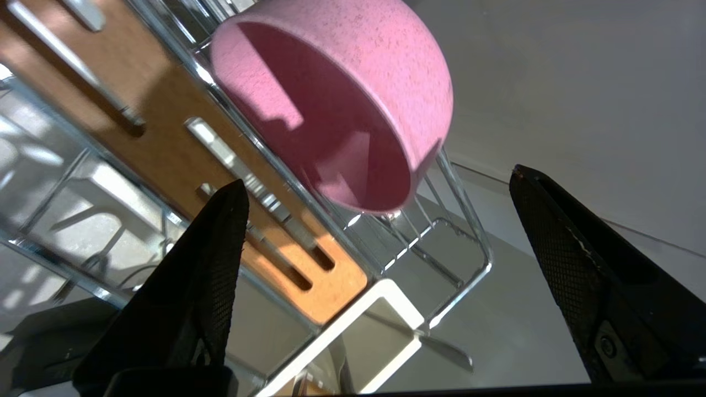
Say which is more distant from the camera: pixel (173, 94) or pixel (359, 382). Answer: pixel (359, 382)
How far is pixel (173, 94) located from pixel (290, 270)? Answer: 102 mm
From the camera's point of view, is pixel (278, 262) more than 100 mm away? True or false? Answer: true
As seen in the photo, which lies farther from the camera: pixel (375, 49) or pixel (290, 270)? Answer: pixel (290, 270)
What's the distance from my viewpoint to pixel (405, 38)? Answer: 126 mm
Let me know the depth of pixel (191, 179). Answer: 154 mm
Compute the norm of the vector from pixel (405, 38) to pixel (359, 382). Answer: 224 mm
